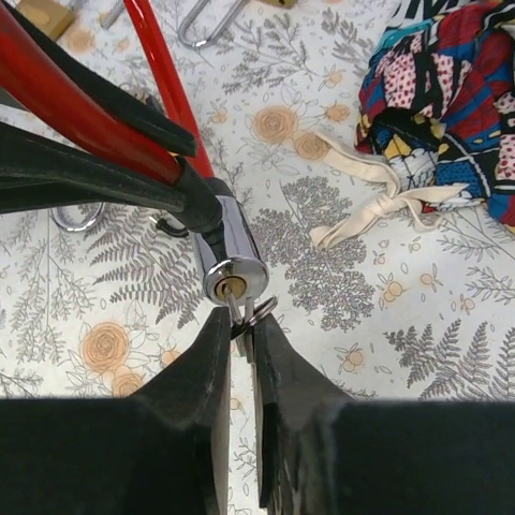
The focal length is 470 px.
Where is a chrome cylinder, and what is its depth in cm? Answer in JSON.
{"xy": [230, 259], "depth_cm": 15.6}
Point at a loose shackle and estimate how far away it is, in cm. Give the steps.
Position in the image: (76, 218)
Endpoints: (52, 220), (101, 216)
Apparent span = √((101 - 52)² + (220 - 216)²) = 49 px
True span ≈ 4.5 cm
Distance from the camera = focal length × true span / apparent span = 470 × 4.5 / 49 = 43.2 cm
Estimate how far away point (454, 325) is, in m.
0.33
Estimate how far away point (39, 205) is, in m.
0.15
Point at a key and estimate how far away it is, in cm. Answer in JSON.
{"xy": [239, 319], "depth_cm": 13.5}
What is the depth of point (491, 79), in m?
0.34
